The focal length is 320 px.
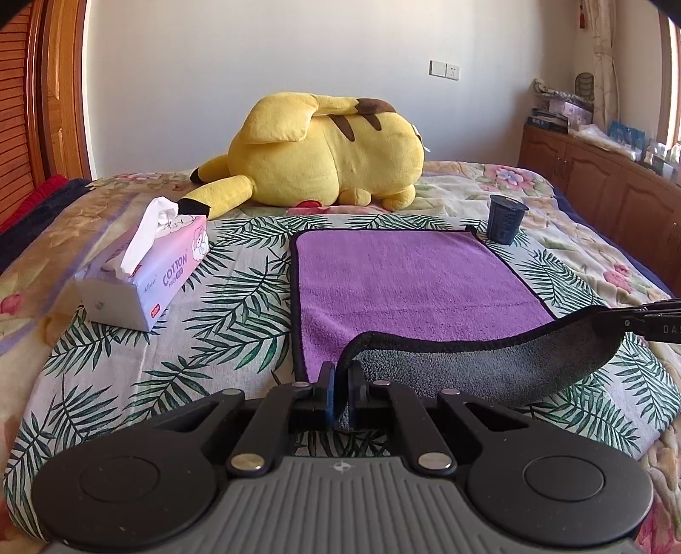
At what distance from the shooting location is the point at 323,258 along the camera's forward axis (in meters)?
0.362

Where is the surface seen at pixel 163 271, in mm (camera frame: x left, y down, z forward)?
(167, -22, 258)

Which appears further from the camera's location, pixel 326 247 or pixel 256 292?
pixel 326 247

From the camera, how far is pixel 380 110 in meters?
0.540

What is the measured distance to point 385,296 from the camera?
30.7 centimetres

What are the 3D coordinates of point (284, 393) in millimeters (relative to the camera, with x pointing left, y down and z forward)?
(19, 31, 96)

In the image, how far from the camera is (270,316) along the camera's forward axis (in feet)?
0.902

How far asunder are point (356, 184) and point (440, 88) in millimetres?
1239

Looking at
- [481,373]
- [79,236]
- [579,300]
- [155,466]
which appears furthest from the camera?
[79,236]

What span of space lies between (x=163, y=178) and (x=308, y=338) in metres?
0.698

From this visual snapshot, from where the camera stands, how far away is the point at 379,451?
176 millimetres

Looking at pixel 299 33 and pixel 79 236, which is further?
pixel 299 33

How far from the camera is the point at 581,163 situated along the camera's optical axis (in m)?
1.109

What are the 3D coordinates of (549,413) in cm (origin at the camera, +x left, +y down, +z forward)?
(-16.0, 9.1, 19.6)

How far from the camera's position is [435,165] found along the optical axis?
837 mm

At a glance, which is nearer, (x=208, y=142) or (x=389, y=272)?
(x=389, y=272)

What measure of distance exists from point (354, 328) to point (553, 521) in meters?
0.234

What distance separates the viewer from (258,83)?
1212 mm

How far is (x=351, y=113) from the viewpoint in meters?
0.534

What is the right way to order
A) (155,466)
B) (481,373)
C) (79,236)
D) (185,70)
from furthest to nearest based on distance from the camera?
(185,70) → (79,236) → (481,373) → (155,466)

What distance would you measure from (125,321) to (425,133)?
64.09 inches

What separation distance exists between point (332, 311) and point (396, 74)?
149.8 cm

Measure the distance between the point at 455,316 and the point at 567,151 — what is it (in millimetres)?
1546
